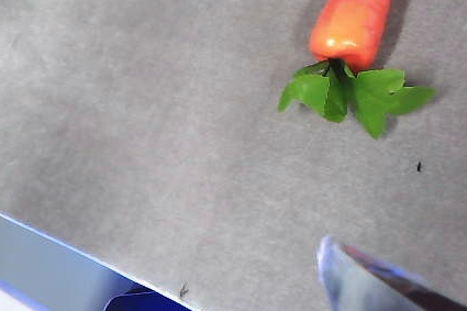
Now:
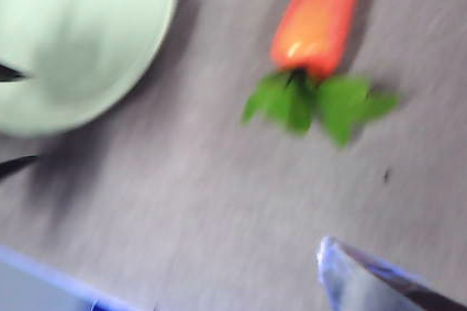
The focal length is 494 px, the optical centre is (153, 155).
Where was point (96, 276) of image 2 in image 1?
[126, 255]
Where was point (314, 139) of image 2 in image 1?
[349, 129]
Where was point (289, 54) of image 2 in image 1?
[327, 45]
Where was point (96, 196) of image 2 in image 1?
[129, 179]
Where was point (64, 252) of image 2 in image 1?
[96, 231]
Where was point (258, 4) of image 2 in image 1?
[297, 1]
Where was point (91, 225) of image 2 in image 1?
[124, 207]
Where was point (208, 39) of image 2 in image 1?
[246, 32]
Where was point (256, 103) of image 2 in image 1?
[293, 92]
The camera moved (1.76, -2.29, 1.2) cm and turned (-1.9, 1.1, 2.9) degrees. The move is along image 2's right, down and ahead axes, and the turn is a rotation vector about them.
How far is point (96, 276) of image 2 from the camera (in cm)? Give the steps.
In image 1: (126, 255)
Lens distortion: small
Without the rotation = (126, 255) rotated by (1.9, -1.1, -2.9) degrees = (121, 240)
Disparity in y = 240 - 276 = -36 px
Pixels from centre = 240 - 155 = 85 px
Depth = (focal length · move down - pixels from centre · move ahead) / disparity = (494 · (-2.29) - 85 · 1.2) / (-36) = (-1131.26 - 102) / (-36) = -1233.26 / (-36) = 34.3 cm
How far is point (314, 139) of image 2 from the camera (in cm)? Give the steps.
In image 1: (349, 129)
Lens distortion: small
Without the rotation = (349, 129) rotated by (1.9, -1.1, -2.9) degrees = (337, 103)
Disparity in y = 103 - 139 = -36 px
Pixels from centre = 103 - 155 = -52 px
Depth = (focal length · move down - pixels from centre · move ahead) / disparity = (494 · (-2.29) - (-52) · 1.2) / (-36) = (-1131.26 - (-62.4)) / (-36) = -1068.86 / (-36) = 29.7 cm
